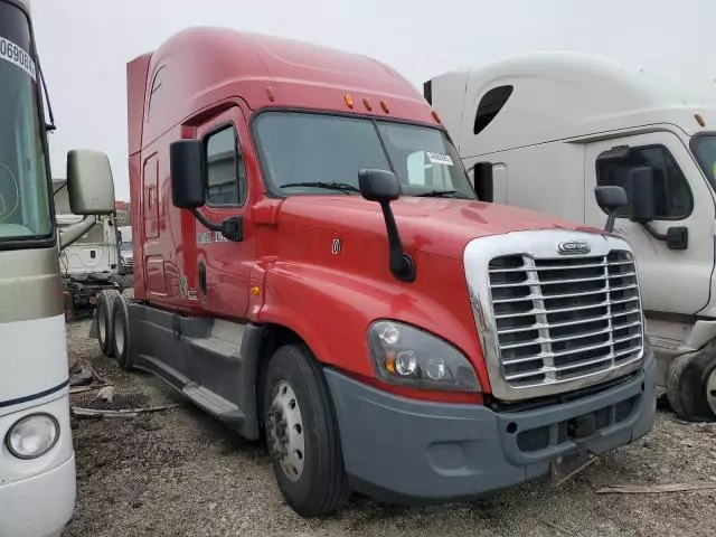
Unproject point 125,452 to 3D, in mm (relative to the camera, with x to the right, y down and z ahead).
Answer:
(-1793, 1421, 4562)

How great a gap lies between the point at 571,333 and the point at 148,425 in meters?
3.80

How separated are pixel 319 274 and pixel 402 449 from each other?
3.72ft

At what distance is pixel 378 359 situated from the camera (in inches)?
113

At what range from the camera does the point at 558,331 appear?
3.08 metres

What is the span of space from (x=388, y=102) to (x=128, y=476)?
3.46 meters

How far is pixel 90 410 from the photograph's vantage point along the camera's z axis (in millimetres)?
5590

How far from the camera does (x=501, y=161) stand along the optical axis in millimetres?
7059

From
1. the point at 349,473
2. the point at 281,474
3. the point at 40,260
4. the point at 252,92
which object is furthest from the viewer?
the point at 252,92

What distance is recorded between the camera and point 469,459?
111 inches

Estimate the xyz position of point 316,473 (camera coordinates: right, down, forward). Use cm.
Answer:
(-23, 113, 324)

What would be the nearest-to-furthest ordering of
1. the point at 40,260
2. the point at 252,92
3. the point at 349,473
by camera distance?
the point at 40,260 < the point at 349,473 < the point at 252,92

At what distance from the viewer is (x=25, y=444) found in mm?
2438

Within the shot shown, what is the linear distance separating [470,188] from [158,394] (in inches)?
156

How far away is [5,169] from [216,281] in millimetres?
2165

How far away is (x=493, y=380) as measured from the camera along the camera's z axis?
2852mm

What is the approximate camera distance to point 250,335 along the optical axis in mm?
3900

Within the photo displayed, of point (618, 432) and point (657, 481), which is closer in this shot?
point (618, 432)

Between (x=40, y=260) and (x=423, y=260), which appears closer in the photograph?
(x=40, y=260)

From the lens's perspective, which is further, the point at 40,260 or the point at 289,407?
the point at 289,407

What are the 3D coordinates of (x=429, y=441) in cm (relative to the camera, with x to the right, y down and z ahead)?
(34, 82, 280)

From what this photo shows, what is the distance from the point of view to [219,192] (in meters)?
4.63

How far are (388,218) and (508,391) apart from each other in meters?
1.05
